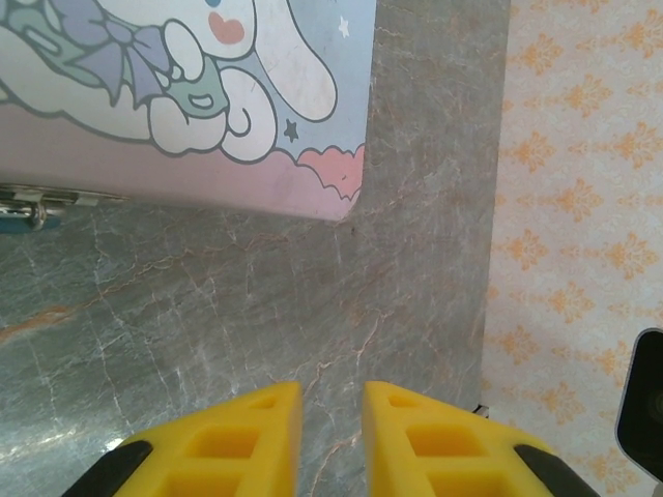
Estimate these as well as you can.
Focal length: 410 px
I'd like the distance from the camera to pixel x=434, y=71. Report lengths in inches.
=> approx. 14.3 in
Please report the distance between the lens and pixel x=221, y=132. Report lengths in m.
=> approx. 0.091 m
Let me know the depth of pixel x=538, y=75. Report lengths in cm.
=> approx. 58.5 cm
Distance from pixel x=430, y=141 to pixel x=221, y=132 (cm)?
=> approx. 30.8 cm
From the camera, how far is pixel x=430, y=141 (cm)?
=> approx. 36.7 cm
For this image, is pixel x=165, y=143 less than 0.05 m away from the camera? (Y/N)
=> N
